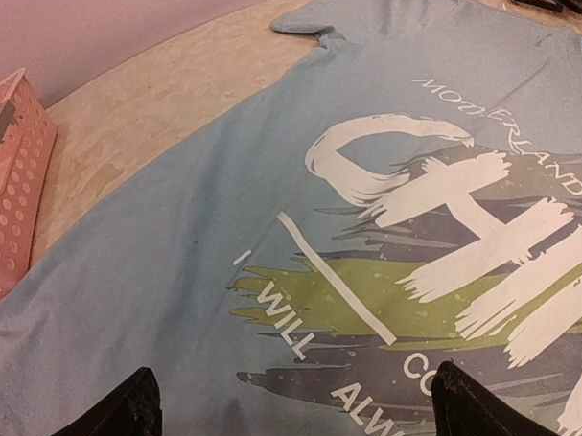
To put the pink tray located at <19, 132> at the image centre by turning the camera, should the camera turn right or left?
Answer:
left
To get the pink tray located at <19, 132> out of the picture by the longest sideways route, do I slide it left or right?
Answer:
right
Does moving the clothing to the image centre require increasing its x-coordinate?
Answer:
no
